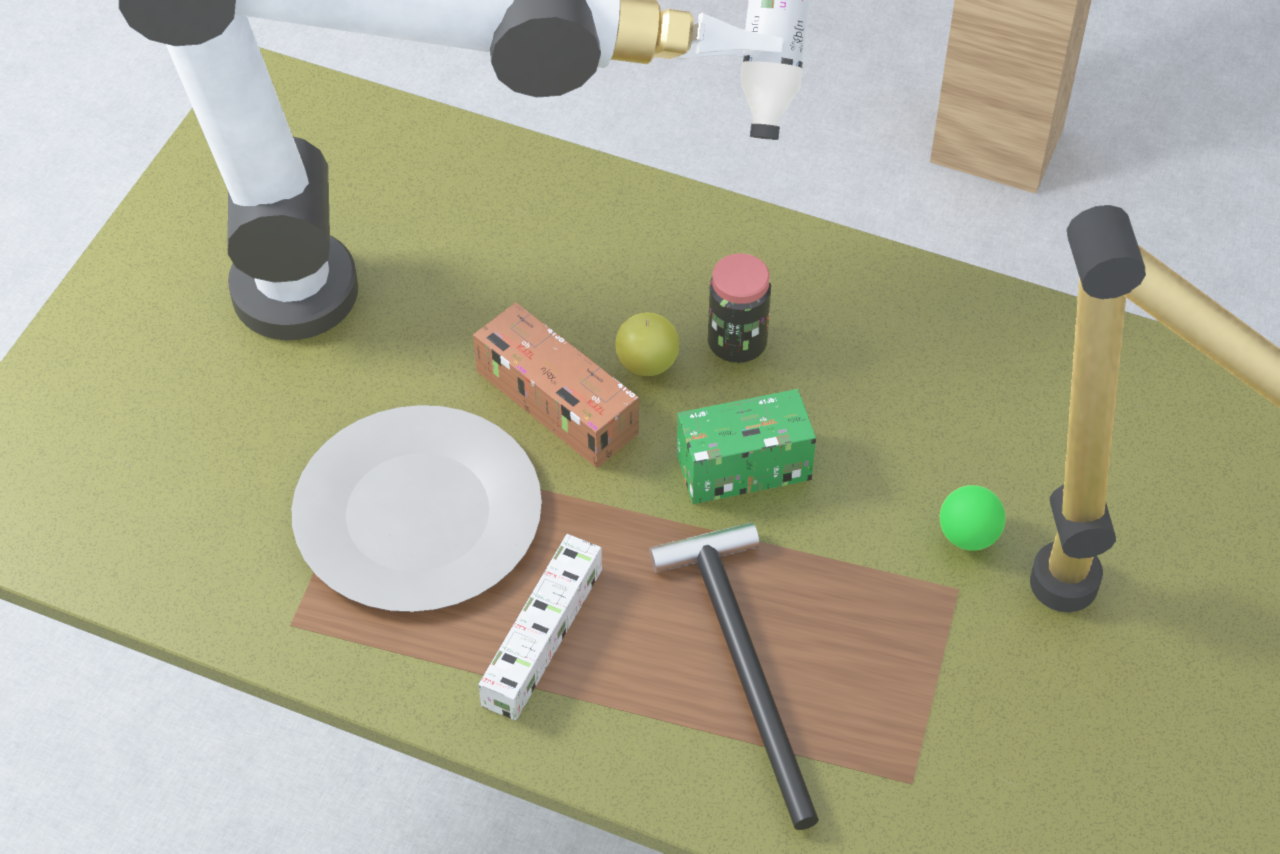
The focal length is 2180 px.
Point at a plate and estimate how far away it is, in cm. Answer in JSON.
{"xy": [416, 508], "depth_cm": 227.3}
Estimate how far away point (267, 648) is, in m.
2.18
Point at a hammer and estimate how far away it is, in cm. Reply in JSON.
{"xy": [743, 652], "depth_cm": 214.4}
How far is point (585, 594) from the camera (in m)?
2.20
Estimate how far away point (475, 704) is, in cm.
214.0
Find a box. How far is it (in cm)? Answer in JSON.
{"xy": [557, 384], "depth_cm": 229.3}
